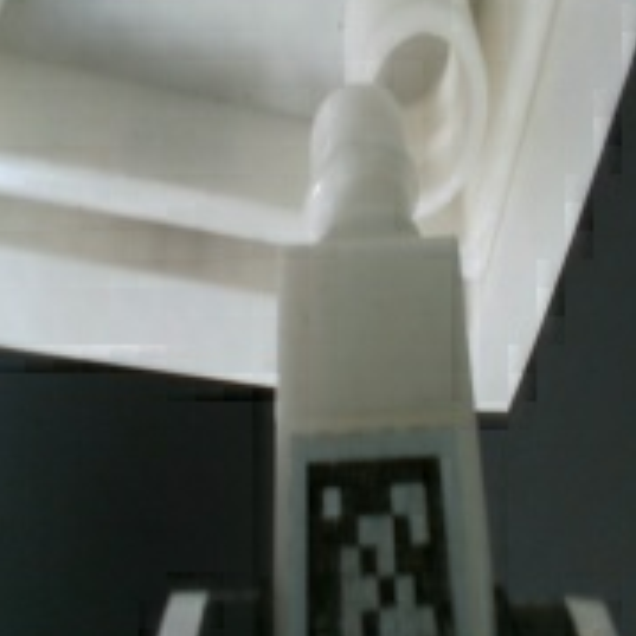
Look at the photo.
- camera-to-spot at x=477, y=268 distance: 6.0 in.
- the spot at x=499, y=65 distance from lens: 5.3 in.
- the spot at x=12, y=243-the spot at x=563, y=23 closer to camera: The spot at x=563, y=23.
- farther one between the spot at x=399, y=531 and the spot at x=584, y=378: The spot at x=584, y=378.
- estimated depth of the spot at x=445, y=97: 5.6 in.
